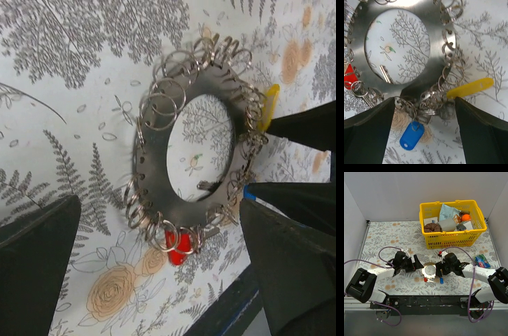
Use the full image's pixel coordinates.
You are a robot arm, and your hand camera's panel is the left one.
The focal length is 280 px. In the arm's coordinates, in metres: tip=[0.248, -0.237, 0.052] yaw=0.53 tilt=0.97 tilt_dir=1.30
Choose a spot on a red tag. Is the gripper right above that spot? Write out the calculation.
Red tag: pixel (182, 246)
Spot straight below the gripper: (119, 189)
Offset right in the image ≈ 0.059 m
Offset up in the image ≈ -0.065 m
Image right, in the arm's axes = (cos(yaw), sin(yaw)) = (cos(0.53), sin(0.53)) = (0.863, 0.506)
Image up, in the arm's axes = (-sin(yaw), cos(yaw)) = (-0.506, 0.863)
Move = offset right * image right + offset up * image up = 0.059 * (0.863, 0.506) + (-0.065) * (-0.506, 0.863) = (0.084, -0.026) m
Goal = tip + move = (0.248, -0.237) + (0.084, -0.026) = (0.332, -0.263) m
Distance to move = sqrt(0.084^2 + (-0.026)^2) = 0.088 m
Lined up (within 0.02 m)? 0.088 >= 0.02, so no
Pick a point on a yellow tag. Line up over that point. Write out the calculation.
Yellow tag: pixel (269, 104)
Spot straight below the gripper: (119, 189)
Offset right in the image ≈ 0.178 m
Offset up in the image ≈ 0.049 m
Image right, in the arm's axes = (cos(yaw), sin(yaw)) = (cos(0.53), sin(0.53)) = (0.863, 0.506)
Image up, in the arm's axes = (-sin(yaw), cos(yaw)) = (-0.506, 0.863)
Move = offset right * image right + offset up * image up = 0.178 * (0.863, 0.506) + 0.049 * (-0.506, 0.863) = (0.129, 0.132) m
Goal = tip + move = (0.248, -0.237) + (0.129, 0.132) = (0.377, -0.105) m
Distance to move = sqrt(0.129^2 + 0.132^2) = 0.185 m
Lined up before moving (within 0.02 m)? 0.185 >= 0.02, so no
